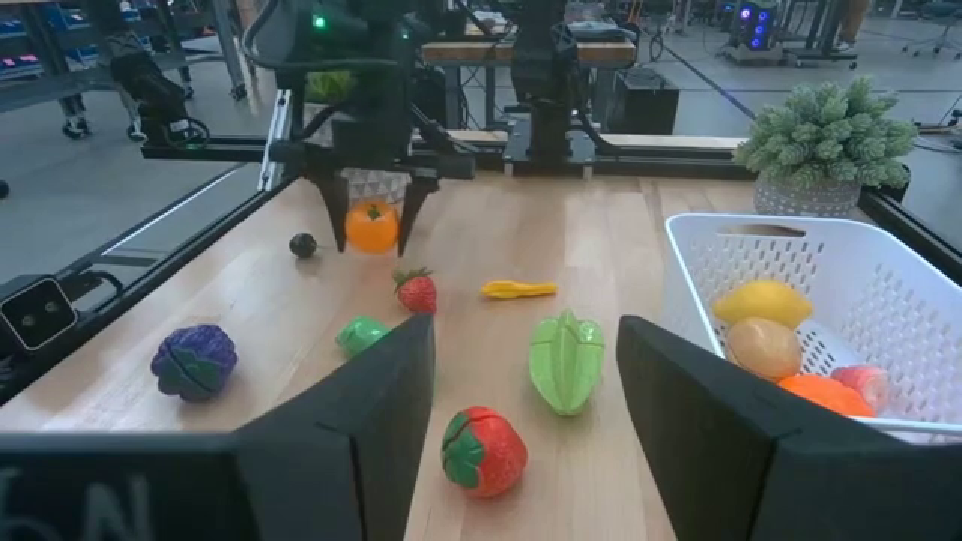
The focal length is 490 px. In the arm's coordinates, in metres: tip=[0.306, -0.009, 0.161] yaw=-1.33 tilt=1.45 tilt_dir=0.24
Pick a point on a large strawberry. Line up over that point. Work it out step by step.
Large strawberry: pixel (483, 448)
Spot straight below the gripper: below the image
Gap right in the image ≈ -0.009 m
Gap up in the image ≈ 0.092 m
Image right, in the arm's axes = (cos(yaw), sin(yaw)) = (cos(-1.33), sin(-1.33)) = (0.238, -0.971)
Image up, in the arm's axes = (-sin(yaw), cos(yaw)) = (0.971, 0.238)
Move = gap right × image right + gap up × image up = -0.009 × (0.238, -0.971) + 0.092 × (0.971, 0.238) = (0.087, 0.031) m
Target = tip + move = (0.306, -0.009) + (0.087, 0.031) = (0.393, 0.022) m
Length of the move = √(0.087² + 0.031²) = 0.092 m
Lined up before the move (within 0.02 m)? 0.092 ≥ 0.02, so no
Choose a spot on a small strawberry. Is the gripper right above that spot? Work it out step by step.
Small strawberry: pixel (415, 290)
Spot straight below the gripper: below the image
Gap right in the image ≈ -0.063 m
Gap up in the image ≈ 0.259 m
Image right, in the arm's axes = (cos(yaw), sin(yaw)) = (cos(-1.33), sin(-1.33)) = (0.238, -0.971)
Image up, in the arm's axes = (-sin(yaw), cos(yaw)) = (0.971, 0.238)
Move = gap right × image right + gap up × image up = -0.063 × (0.238, -0.971) + 0.259 × (0.971, 0.238) = (0.236, 0.123) m
Target = tip + move = (0.306, -0.009) + (0.236, 0.123) = (0.542, 0.114) m
Length of the move = √(0.236² + 0.123²) = 0.266 m
Lined up (within 0.02 m)? 0.266 ≥ 0.02, so no
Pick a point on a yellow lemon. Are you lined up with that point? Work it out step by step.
Yellow lemon: pixel (767, 299)
Spot straight below the gripper: below the image
Gap right in the image ≈ 0.195 m
Gap up in the image ≈ 0.212 m
Image right, in the arm's axes = (cos(yaw), sin(yaw)) = (cos(-1.33), sin(-1.33)) = (0.238, -0.971)
Image up, in the arm's axes = (-sin(yaw), cos(yaw)) = (0.971, 0.238)
Move = gap right × image right + gap up × image up = 0.195 × (0.238, -0.971) + 0.212 × (0.971, 0.238) = (0.252, -0.139) m
Target = tip + move = (0.306, -0.009) + (0.252, -0.139) = (0.558, -0.148) m
Length of the move = √(0.252² + (-0.139)²) = 0.288 m
Lined up (within 0.02 m)? 0.288 ≥ 0.02, so no
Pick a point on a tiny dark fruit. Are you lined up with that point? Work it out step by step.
Tiny dark fruit: pixel (302, 245)
Spot straight below the gripper: below the image
Gap right in the image ≈ -0.187 m
Gap up in the image ≈ 0.353 m
Image right, in the arm's axes = (cos(yaw), sin(yaw)) = (cos(-1.33), sin(-1.33)) = (0.238, -0.971)
Image up, in the arm's axes = (-sin(yaw), cos(yaw)) = (0.971, 0.238)
Move = gap right × image right + gap up × image up = -0.187 × (0.238, -0.971) + 0.353 × (0.971, 0.238) = (0.298, 0.266) m
Target = tip + move = (0.306, -0.009) + (0.298, 0.266) = (0.604, 0.257) m
Length of the move = √(0.298² + 0.266²) = 0.399 m
Lined up (within 0.02 m)? 0.399 ≥ 0.02, so no
